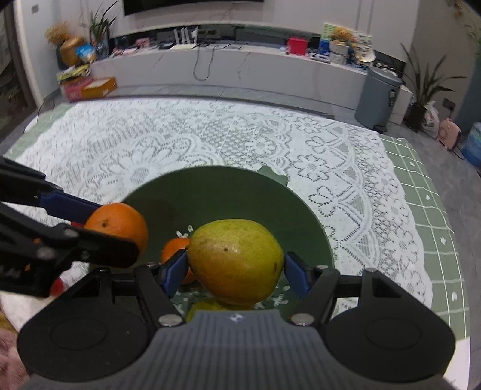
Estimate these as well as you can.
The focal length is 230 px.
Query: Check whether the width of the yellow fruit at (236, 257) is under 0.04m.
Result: No
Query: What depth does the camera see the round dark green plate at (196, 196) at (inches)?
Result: Roughly 9.3in
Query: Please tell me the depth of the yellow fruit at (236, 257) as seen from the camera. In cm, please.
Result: Roughly 12.2cm
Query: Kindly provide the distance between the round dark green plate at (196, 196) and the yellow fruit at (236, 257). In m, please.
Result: Roughly 0.128m
